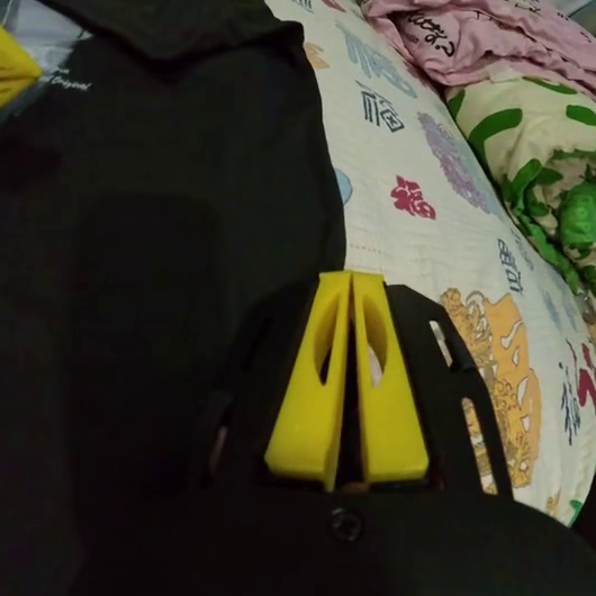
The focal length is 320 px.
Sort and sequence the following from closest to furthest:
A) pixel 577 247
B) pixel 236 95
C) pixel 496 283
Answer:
1. pixel 236 95
2. pixel 496 283
3. pixel 577 247

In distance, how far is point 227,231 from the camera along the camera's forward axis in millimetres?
156

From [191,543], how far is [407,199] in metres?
0.287

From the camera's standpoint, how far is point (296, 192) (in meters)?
0.189

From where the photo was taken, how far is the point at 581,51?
440mm

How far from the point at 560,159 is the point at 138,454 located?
2.229 ft

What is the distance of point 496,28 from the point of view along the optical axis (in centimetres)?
45.2

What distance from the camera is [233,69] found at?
19.1 cm

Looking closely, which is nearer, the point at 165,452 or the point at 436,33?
the point at 165,452

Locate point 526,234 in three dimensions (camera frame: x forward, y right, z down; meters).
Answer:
(0.514, 0.453, -0.124)

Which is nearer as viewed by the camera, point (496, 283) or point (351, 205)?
point (351, 205)

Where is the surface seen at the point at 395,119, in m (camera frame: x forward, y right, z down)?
(0.321, 0.109, -0.208)

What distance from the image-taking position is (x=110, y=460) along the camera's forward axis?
3.86 inches

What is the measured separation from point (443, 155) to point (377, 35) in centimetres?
39.4

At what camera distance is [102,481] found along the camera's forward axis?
94 mm

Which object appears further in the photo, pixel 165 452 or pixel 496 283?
pixel 496 283

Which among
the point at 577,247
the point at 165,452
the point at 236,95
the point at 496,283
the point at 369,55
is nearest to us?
the point at 165,452

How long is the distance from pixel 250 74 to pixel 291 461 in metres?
0.244

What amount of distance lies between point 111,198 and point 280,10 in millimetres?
359

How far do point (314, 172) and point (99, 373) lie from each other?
0.171 m

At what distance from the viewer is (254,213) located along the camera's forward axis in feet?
0.551

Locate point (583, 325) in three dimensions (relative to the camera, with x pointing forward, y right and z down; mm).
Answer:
(569, 690, 79)

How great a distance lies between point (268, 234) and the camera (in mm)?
169
